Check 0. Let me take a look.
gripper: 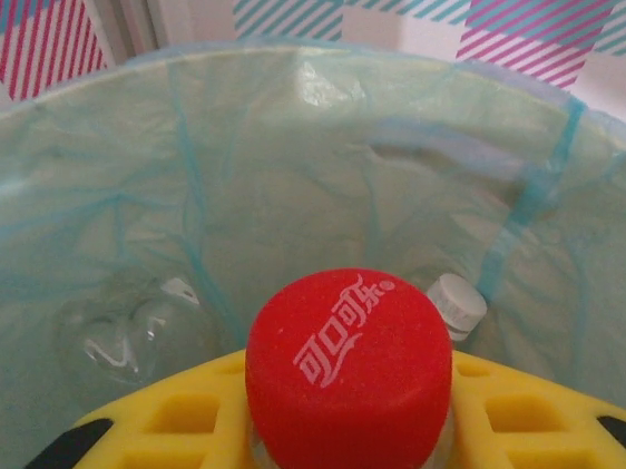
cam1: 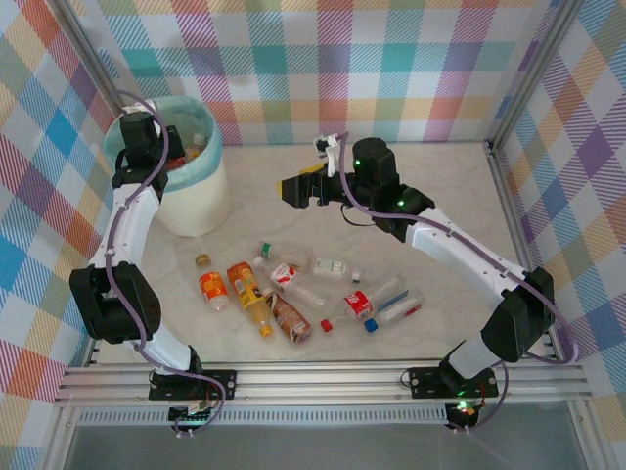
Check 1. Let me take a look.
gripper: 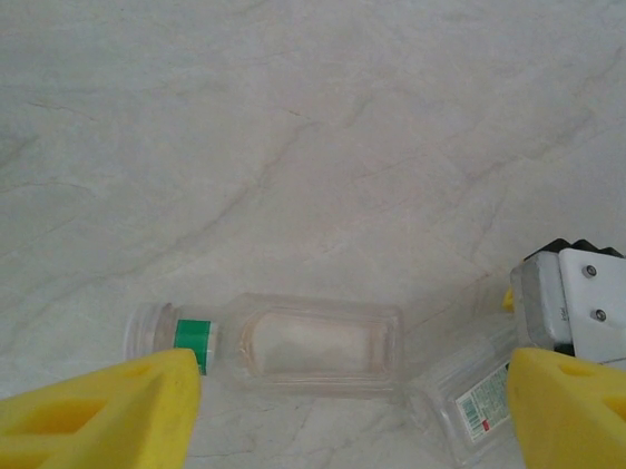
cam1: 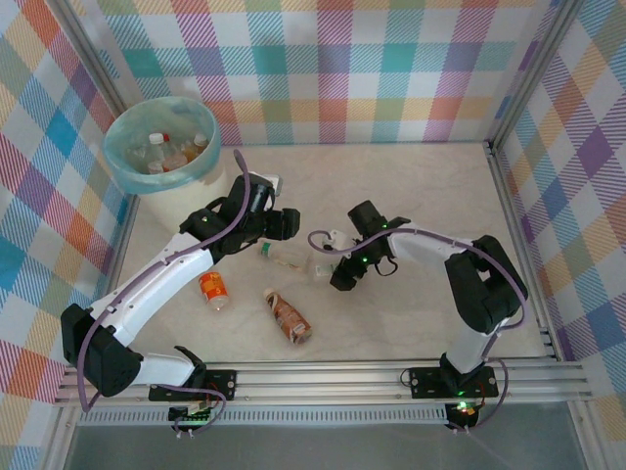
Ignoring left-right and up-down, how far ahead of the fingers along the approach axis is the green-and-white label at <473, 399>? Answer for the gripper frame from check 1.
Approximately 10.7 centimeters.
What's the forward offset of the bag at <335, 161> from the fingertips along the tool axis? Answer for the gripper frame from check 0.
The bag at <335, 161> is 12.8 centimeters ahead.
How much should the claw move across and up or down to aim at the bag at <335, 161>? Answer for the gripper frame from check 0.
Correction is 0.7 centimeters left and 0.0 centimeters up.
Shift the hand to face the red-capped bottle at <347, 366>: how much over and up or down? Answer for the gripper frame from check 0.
Shift 0.1 centimeters left and 2.8 centimeters up.
